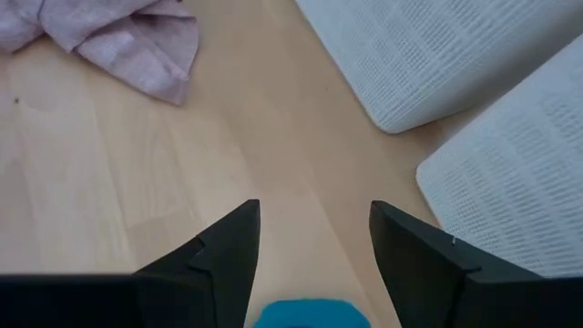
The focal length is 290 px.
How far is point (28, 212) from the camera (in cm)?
18.3
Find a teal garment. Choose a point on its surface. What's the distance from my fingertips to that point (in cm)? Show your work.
Where the fingertips would meet: at (320, 214), depth ≈ 10.9 cm
Teal garment: at (306, 313), depth ≈ 20.6 cm
Ahead = object depth - fingertip depth = 20.6 - 10.9 = 9.7 cm
Right of the fingertips ≈ 0.0 cm
Down from the fingertips ≈ 8.7 cm
Distance = √(ahead² + right² + down²) = √(9.7² + 0.0² + 8.7²) = 13.0 cm
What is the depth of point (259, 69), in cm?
29.5
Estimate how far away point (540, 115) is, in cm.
19.7
